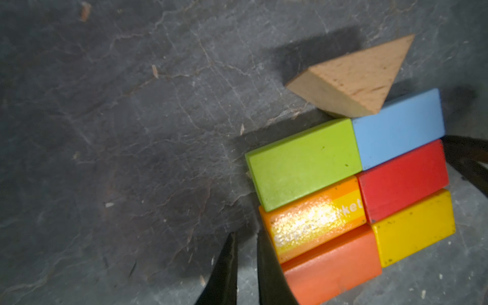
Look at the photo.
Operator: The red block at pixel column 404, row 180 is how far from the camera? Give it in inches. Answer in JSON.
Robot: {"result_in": 4.1}
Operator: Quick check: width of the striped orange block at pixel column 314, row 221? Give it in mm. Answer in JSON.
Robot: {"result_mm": 29}
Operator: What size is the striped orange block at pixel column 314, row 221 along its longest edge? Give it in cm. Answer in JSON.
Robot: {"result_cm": 5.7}
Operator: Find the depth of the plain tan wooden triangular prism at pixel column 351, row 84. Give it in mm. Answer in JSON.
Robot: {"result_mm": 79}
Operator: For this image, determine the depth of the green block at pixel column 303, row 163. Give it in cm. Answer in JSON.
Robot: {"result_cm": 9.2}
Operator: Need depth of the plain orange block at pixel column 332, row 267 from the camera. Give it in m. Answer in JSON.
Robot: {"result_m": 0.099}
